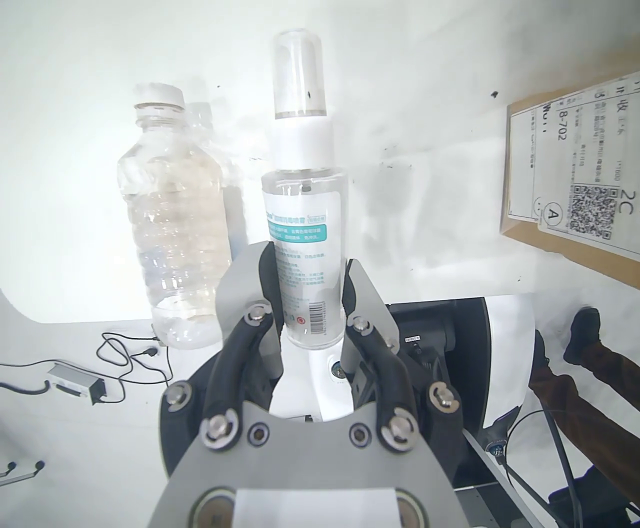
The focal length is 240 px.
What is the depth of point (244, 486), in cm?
4.8
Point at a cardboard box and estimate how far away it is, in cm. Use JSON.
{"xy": [527, 233], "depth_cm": 16.4}
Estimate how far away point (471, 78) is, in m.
0.160
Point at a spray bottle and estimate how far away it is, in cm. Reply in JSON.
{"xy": [305, 193], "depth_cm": 9.6}
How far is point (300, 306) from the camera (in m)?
0.122
